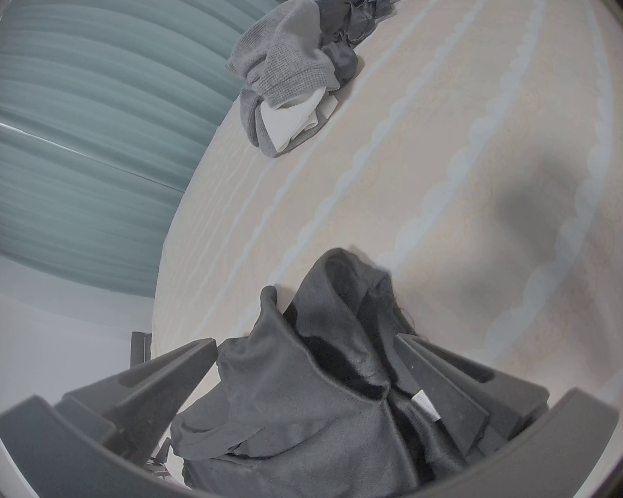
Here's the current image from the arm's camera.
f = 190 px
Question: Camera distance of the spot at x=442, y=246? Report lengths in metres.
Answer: Approx. 0.102 metres

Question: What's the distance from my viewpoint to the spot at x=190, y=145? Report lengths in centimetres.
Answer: Approx. 113.8 centimetres

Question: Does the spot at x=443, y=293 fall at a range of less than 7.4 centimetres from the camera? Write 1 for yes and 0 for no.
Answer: 0

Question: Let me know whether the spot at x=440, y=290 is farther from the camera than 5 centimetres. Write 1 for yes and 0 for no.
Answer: 1

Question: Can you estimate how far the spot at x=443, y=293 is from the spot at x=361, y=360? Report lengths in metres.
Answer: Approx. 0.062 metres

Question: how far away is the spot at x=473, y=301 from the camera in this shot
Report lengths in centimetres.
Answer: Approx. 8.4 centimetres

